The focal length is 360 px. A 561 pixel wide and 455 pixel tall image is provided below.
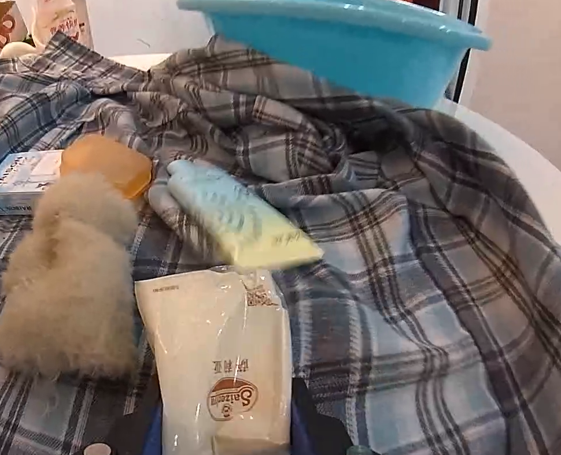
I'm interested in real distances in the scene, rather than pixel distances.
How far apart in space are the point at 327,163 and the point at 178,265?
0.104 m

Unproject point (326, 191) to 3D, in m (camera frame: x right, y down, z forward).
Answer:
(0.026, -0.020, 0.201)

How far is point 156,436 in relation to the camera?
0.259 feet

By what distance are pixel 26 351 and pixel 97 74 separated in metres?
0.408

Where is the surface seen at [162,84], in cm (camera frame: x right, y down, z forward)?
(-9.3, -12.6, 27.5)

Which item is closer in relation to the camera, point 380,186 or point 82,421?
point 82,421

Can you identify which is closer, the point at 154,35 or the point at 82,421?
the point at 82,421

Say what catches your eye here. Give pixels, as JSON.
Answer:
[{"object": "round table", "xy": [554, 186]}, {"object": "clear snack packet", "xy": [225, 366]}]

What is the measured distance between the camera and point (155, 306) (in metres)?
0.112

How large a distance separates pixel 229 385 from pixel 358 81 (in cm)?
21.3

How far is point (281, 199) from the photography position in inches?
7.73

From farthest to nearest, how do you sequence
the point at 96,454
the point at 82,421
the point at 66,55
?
the point at 66,55
the point at 82,421
the point at 96,454

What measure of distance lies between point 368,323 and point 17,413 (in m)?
0.155

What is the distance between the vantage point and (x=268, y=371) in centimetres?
10.4

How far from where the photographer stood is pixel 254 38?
223 millimetres

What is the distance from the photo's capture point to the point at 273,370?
4.11 inches

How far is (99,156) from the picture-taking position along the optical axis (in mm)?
192

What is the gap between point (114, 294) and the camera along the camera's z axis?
126 mm
